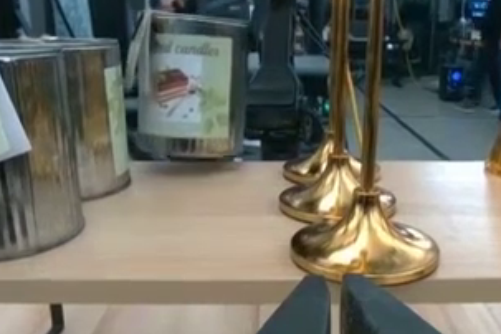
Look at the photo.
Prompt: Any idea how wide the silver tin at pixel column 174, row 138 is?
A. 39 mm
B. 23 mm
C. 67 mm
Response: C

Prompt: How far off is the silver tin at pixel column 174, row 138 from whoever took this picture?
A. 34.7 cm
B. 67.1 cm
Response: A

